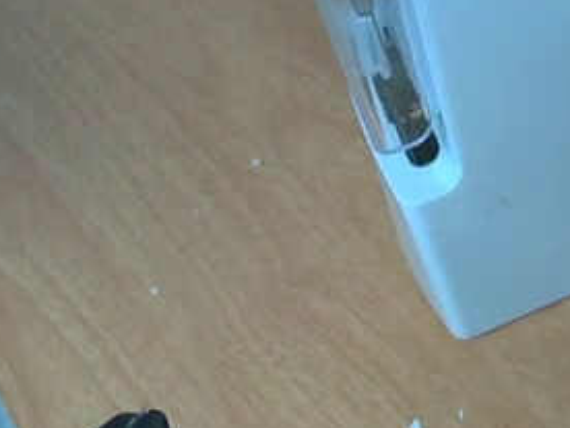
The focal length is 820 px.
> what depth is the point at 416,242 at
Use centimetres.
21.6 cm
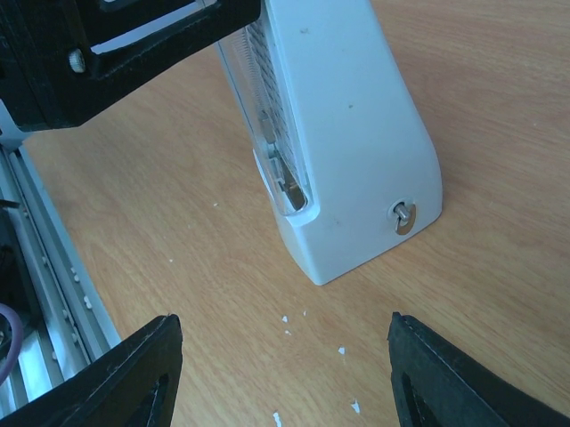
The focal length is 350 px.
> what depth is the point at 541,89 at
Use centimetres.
27.0 cm
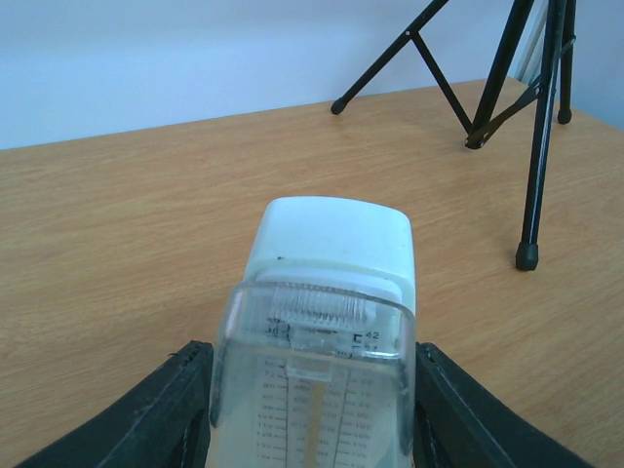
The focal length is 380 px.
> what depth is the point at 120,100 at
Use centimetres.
49.8 cm
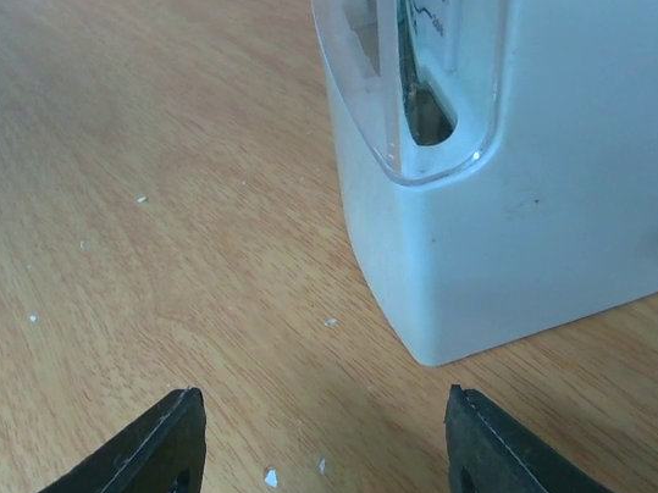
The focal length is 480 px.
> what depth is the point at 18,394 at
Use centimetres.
16.1 cm
